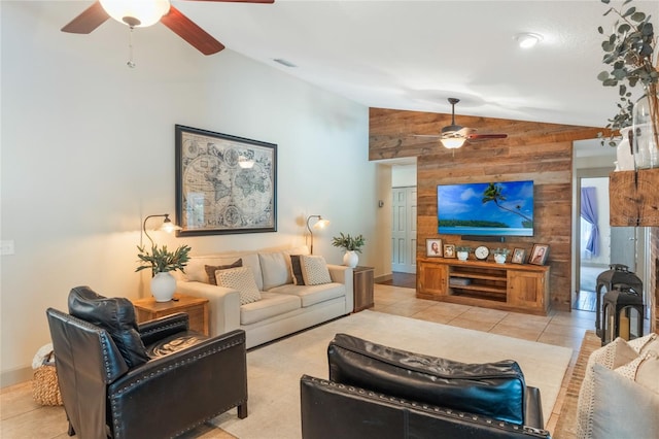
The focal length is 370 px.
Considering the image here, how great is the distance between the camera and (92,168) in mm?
3531

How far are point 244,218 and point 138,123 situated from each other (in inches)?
66.5

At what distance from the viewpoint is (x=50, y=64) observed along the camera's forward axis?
10.7 feet

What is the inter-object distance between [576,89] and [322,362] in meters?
3.32

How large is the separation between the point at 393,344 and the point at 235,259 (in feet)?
6.66

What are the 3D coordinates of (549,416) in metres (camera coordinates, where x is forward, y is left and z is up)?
(2.59, -1.52, -1.37)

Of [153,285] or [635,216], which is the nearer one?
[635,216]

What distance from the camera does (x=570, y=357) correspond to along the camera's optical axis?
12.0 ft

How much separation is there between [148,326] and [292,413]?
3.95ft

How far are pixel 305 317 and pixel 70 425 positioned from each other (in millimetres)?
2467

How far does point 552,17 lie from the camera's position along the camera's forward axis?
212 cm

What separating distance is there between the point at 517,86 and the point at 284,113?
10.3 ft

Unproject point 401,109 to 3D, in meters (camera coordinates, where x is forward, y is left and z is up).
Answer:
(6.66, -1.27, 1.95)

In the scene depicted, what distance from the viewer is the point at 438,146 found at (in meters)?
6.43

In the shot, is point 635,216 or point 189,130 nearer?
point 635,216

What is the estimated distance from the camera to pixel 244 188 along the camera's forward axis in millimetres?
4926

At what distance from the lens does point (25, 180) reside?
3121 mm

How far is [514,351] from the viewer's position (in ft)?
12.4

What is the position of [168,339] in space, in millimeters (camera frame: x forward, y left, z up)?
(2717, 1171, -872)

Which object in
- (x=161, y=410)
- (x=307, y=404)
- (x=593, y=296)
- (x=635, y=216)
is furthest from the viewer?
(x=593, y=296)

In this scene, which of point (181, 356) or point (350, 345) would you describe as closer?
point (350, 345)

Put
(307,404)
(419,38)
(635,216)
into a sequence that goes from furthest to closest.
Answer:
(419,38) > (307,404) > (635,216)

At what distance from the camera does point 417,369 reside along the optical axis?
4.17 feet
